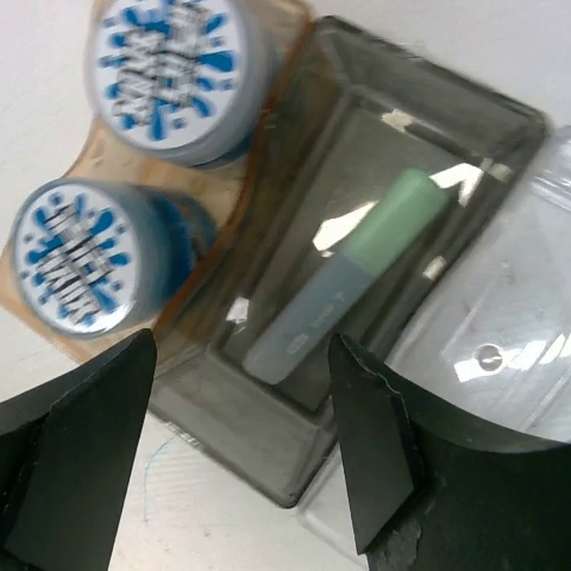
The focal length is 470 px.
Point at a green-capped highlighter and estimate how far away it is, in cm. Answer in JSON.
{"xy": [415, 201], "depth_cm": 18.3}
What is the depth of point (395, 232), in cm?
18.6
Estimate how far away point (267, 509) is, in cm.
25.2
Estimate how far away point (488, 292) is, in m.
0.202
